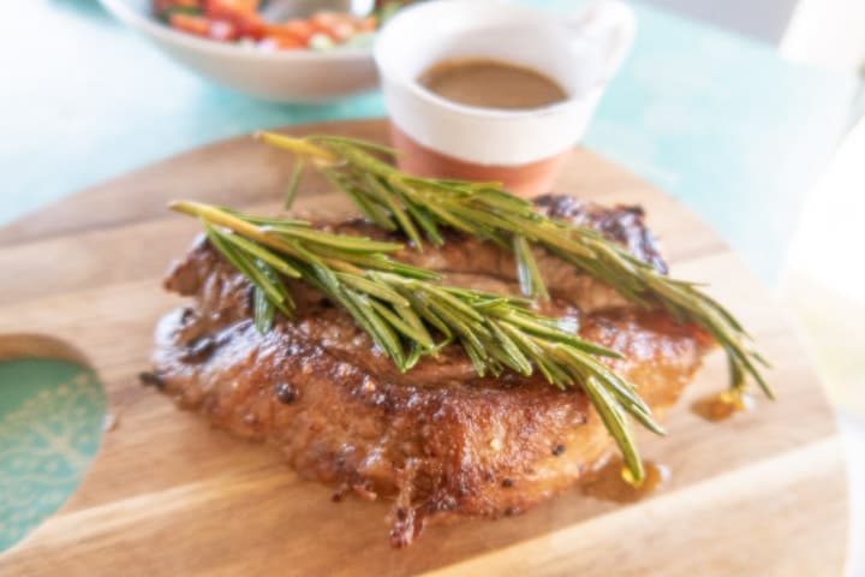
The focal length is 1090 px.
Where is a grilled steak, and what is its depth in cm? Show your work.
Location: (428, 403)
Endpoints: (159, 379), (687, 379)
Size in the image = 687 - 159 = 528 px
Physical size: about 14.8 cm
Distance = focal length * physical size / size in the image = 1090 * 14.8 / 528 = 30.6 cm
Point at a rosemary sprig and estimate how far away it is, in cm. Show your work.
Location: (515, 233)
Endpoints: (263, 132), (764, 363)
Size in the image = sqrt((764 - 263)^2 + (363 - 132)^2) = 552 px
Physical size: about 16.7 cm
Distance = focal length * physical size / size in the image = 1090 * 16.7 / 552 = 33.0 cm
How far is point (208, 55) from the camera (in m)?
0.408
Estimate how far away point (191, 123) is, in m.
0.459
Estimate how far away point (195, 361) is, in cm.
32.4
